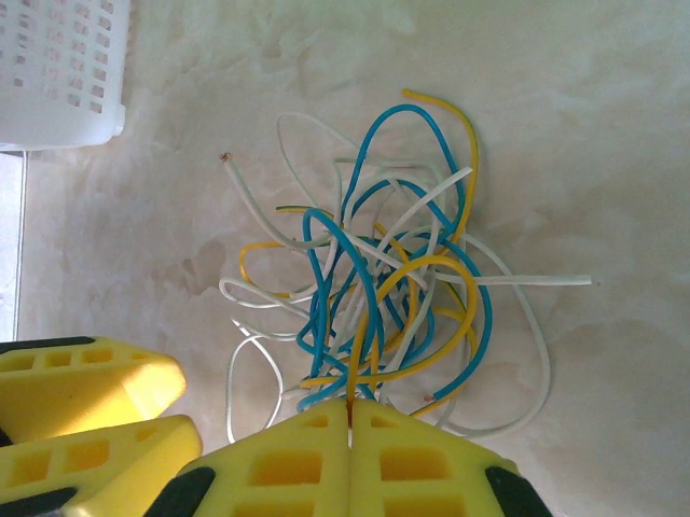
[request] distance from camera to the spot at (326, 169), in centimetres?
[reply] 17
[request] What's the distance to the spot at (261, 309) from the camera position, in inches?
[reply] 7
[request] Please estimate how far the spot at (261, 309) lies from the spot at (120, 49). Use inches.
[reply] 8
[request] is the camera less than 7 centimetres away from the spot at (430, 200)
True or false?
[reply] false
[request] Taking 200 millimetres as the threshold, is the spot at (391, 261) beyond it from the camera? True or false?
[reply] false
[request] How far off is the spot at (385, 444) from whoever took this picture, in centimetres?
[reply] 7
